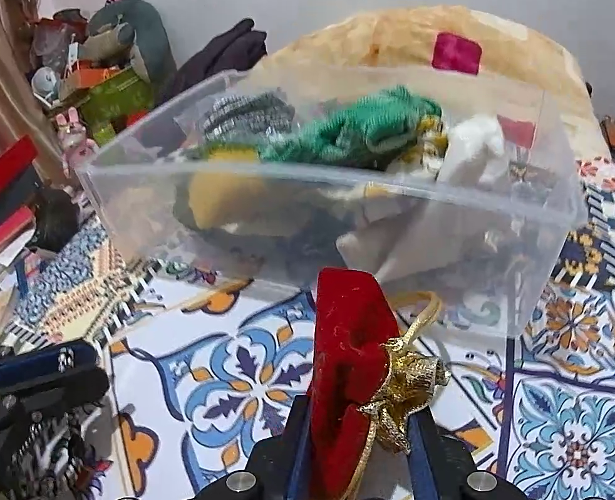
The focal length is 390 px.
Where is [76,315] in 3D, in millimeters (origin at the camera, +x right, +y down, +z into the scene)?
(-155, 36, 223)

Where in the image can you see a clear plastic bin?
(341, 219)

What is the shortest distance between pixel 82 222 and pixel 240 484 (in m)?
0.869

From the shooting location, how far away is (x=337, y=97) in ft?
0.947

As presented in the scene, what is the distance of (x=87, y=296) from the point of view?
0.236 m

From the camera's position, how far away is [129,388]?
0.172 m

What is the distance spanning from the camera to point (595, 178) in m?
0.345

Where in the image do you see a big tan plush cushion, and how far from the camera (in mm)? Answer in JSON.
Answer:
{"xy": [429, 41], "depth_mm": 612}

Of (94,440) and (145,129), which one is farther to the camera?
(145,129)

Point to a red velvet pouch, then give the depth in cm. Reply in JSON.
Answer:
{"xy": [348, 351], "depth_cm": 10.3}

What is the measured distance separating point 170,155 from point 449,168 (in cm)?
20.1

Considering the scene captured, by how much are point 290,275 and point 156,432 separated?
10.1cm

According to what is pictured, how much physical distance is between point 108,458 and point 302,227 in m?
0.139

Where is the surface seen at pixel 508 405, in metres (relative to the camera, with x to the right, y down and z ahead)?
(0.081, 0.061, 0.132)

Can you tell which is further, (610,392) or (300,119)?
(300,119)

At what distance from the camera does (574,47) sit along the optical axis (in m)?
1.072

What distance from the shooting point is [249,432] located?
0.145m

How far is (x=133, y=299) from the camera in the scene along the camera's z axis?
222mm

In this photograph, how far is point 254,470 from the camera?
0.257ft

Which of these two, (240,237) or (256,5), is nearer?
(240,237)
